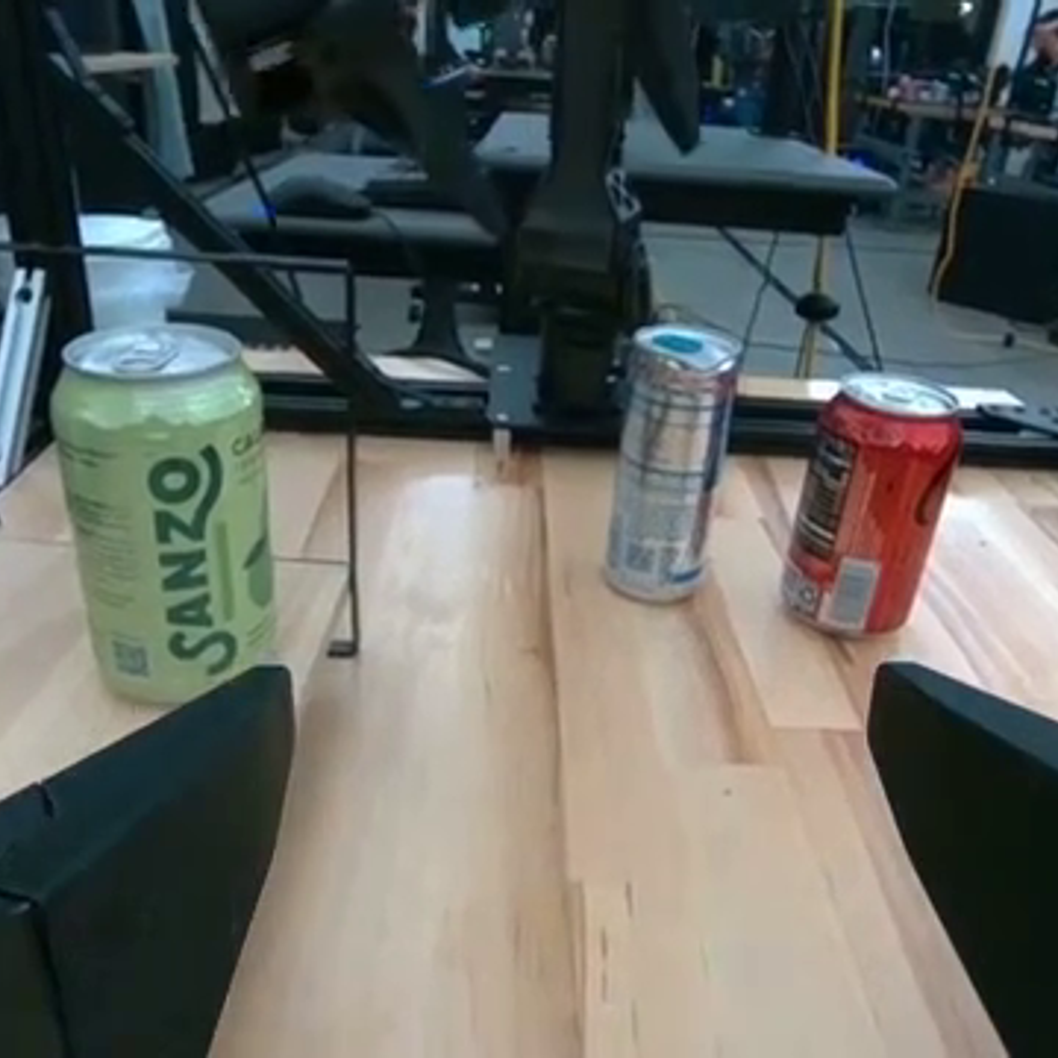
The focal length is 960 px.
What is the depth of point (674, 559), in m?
0.493
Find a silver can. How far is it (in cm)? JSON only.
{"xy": [674, 465], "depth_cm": 46.8}
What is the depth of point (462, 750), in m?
0.392
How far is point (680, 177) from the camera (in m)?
1.028
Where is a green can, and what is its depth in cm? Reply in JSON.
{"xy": [166, 512], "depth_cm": 30.1}
